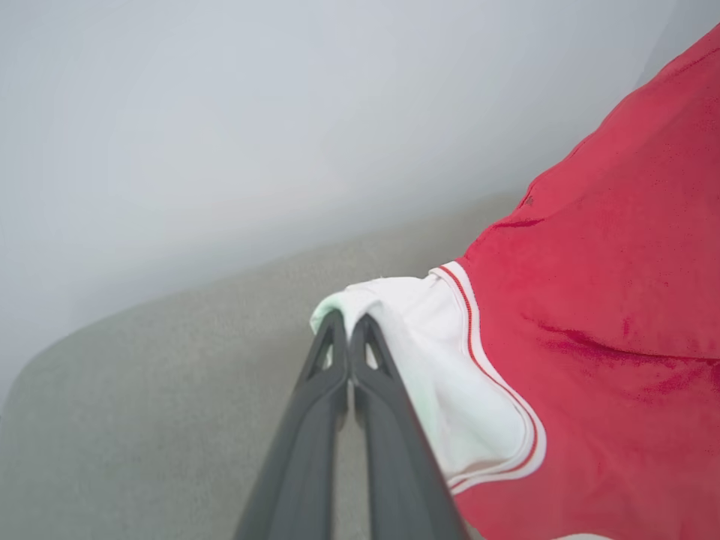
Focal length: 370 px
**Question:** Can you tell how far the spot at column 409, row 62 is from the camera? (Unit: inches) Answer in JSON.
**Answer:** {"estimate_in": 17.4}

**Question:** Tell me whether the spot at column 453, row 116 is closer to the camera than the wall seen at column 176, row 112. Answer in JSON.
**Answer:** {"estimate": false}

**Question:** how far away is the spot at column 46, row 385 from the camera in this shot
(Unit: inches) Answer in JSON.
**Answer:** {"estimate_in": 13.7}

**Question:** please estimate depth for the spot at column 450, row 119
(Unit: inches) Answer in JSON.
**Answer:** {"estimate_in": 20.7}

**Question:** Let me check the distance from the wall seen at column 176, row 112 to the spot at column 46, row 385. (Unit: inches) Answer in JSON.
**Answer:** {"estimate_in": 12.5}

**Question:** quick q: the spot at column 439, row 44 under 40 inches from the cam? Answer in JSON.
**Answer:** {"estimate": true}

